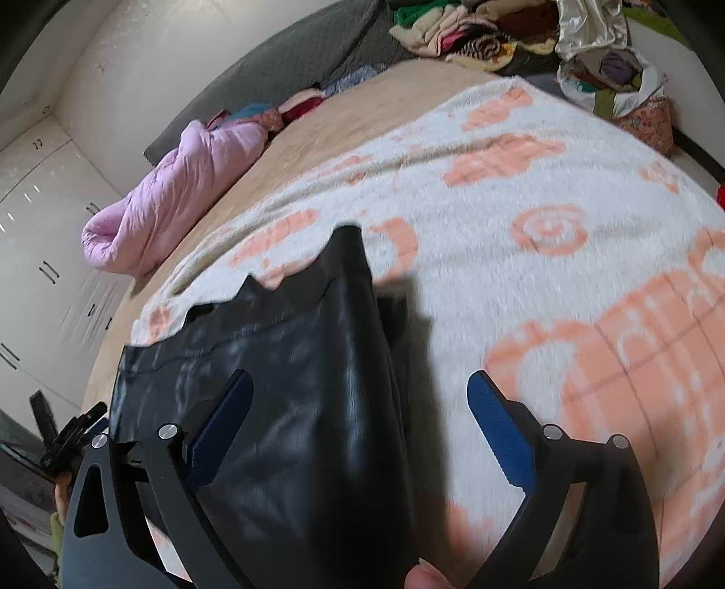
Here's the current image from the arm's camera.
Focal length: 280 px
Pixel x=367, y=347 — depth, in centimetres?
Around 13.9 centimetres.
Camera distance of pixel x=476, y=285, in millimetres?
It's 183 millimetres away.
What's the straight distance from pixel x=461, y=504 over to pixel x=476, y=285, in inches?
Roughly 5.5 inches.
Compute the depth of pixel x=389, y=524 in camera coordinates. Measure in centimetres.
Its depth is about 8.8 centimetres.
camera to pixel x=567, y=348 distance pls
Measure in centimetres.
That's 12.5 centimetres.
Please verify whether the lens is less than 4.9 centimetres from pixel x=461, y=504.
No.
